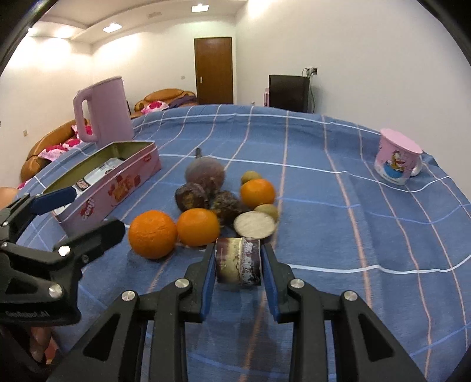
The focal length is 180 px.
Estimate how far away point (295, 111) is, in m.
1.499
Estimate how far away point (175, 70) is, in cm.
315.4
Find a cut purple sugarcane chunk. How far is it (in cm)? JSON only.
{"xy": [238, 263], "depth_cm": 10.5}
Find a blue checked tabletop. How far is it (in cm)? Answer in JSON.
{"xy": [338, 211], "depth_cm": 19.1}
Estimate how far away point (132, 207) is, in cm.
20.9
